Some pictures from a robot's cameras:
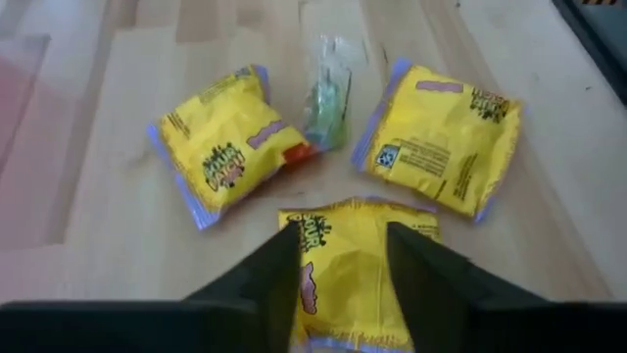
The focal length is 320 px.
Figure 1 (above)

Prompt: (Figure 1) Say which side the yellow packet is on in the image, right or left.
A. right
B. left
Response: A. right

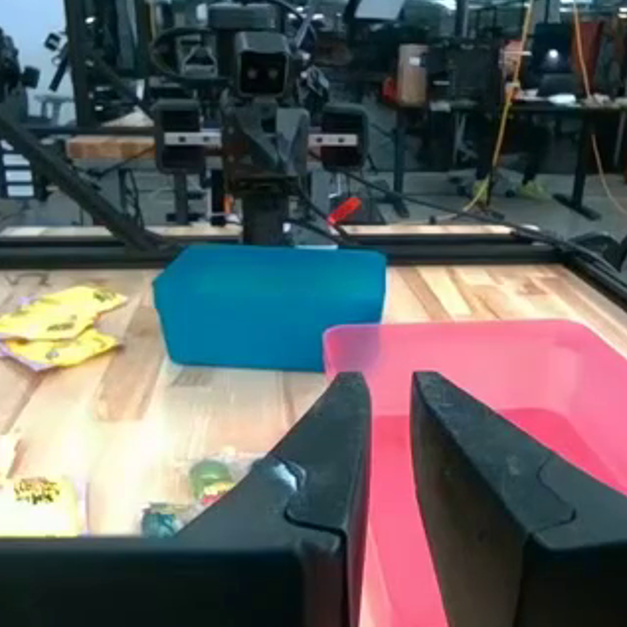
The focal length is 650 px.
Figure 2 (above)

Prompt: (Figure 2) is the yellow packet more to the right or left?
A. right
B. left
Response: B. left

